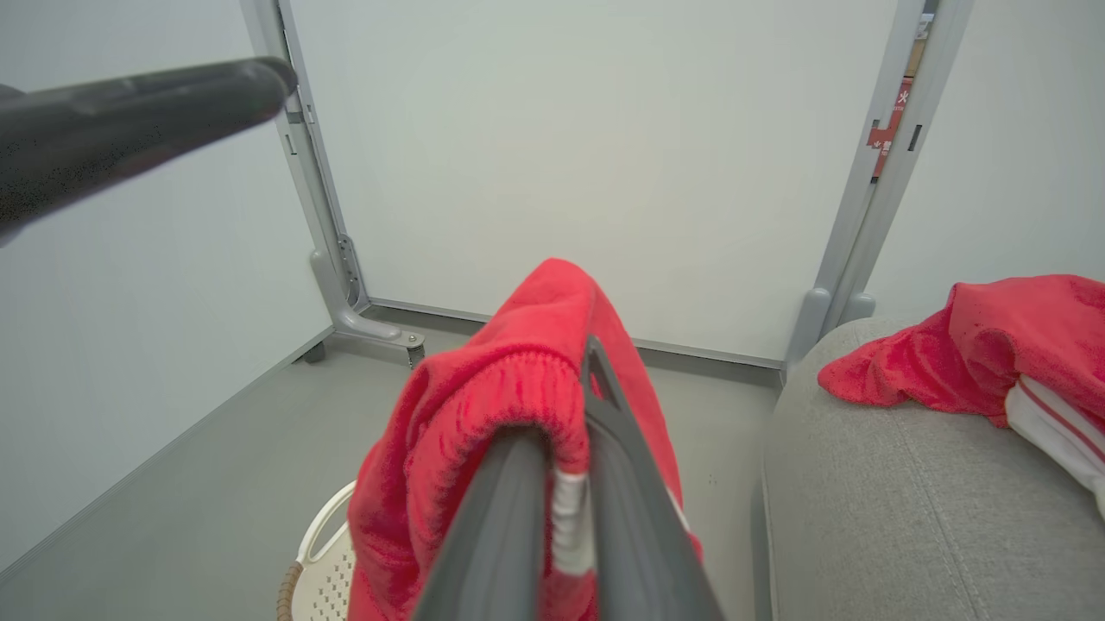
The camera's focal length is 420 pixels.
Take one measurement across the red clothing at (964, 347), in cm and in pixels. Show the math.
True size ≈ 9.6 cm
Edges: (961, 411), (967, 284)
Apparent size = sqrt((967 - 961)^2 + (411 - 284)^2) = 127 px
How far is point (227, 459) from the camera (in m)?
0.728
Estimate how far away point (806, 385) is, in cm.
45.1
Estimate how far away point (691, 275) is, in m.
0.760
